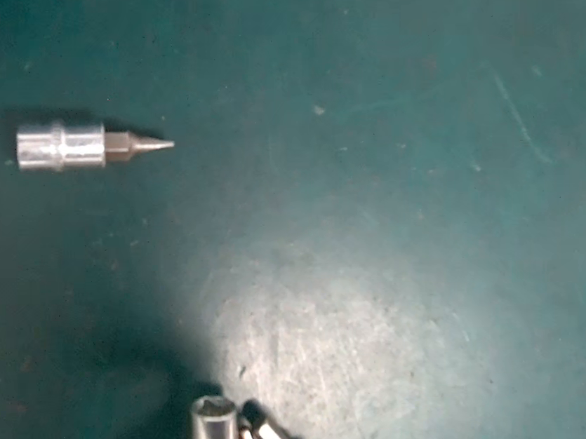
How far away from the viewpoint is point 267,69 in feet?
0.362

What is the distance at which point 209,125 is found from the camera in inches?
4.18

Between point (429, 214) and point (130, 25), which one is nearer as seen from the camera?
point (130, 25)

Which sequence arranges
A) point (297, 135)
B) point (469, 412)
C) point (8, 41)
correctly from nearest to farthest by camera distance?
1. point (8, 41)
2. point (297, 135)
3. point (469, 412)

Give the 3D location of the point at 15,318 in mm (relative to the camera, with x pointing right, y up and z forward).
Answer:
(-61, -21, 93)

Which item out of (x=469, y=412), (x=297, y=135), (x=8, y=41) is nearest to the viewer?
(x=8, y=41)

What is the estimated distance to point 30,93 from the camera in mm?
92

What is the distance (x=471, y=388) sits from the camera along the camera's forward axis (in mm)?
135

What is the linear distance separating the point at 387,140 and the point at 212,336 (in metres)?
0.060

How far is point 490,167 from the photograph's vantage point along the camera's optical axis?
13.2cm

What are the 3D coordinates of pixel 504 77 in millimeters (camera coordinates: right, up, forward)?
(48, 32, 131)

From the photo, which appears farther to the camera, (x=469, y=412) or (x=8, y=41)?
(x=469, y=412)

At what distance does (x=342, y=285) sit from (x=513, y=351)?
0.049m

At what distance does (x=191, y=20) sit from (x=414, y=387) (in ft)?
0.325

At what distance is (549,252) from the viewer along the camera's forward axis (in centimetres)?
13.9

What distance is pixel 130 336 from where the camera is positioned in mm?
103

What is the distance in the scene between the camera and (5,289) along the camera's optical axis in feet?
0.301

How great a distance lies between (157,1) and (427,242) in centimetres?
8.3

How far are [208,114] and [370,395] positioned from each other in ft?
0.248

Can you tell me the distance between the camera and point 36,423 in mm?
96

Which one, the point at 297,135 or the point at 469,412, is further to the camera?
the point at 469,412

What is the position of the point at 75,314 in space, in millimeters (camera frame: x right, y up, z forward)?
(-49, -20, 98)

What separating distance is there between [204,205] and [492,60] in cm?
7.7
